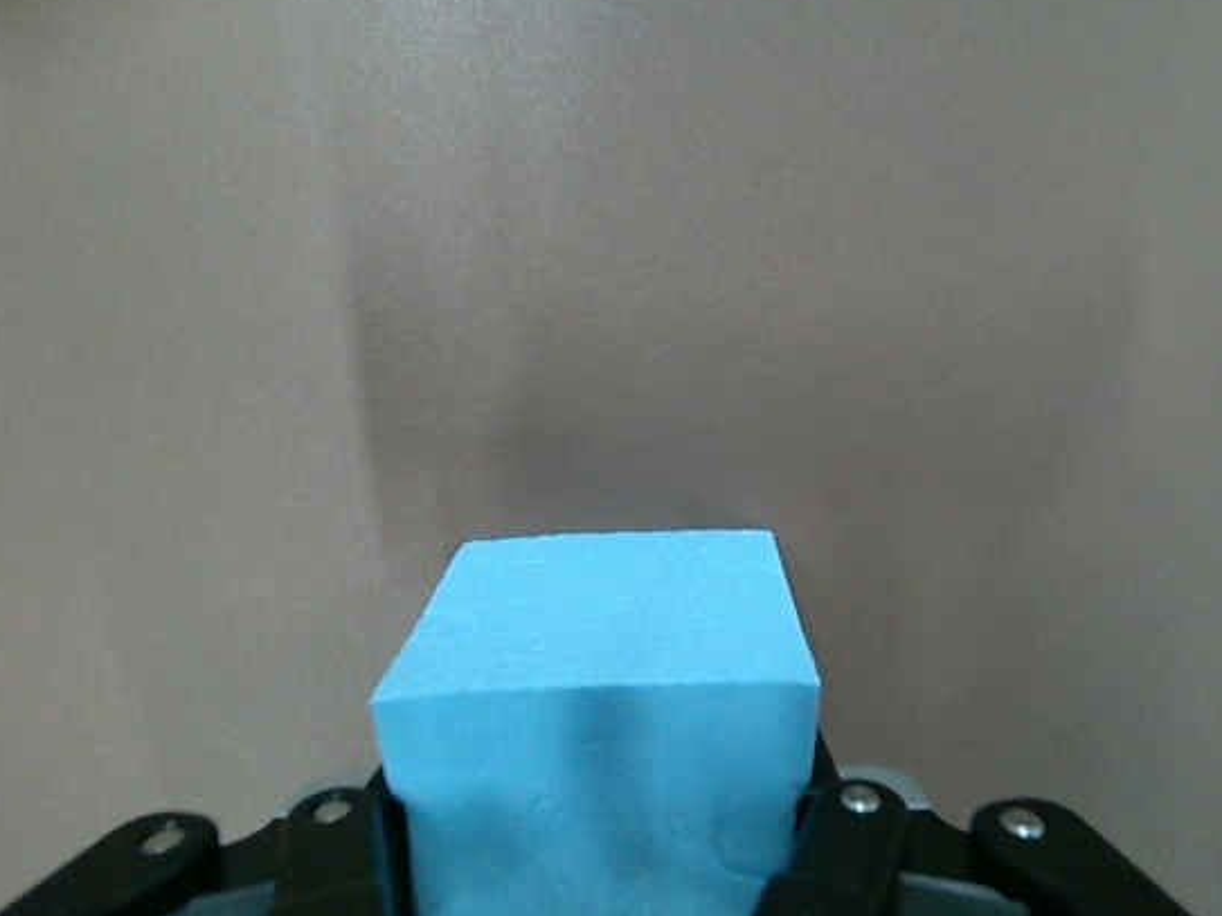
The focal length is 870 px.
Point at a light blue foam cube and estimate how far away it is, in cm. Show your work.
Position in the image: (597, 701)
Opposite edges: (379, 734), (813, 734)
Size in the image = 813 − 379 = 434 px
Actual size ≈ 5.7 cm
Depth = focal length × actual size / size in the image = 870 × 5.7 / 434 = 11.4 cm
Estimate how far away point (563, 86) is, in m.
0.156
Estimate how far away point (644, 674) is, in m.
0.116
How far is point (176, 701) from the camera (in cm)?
17.6
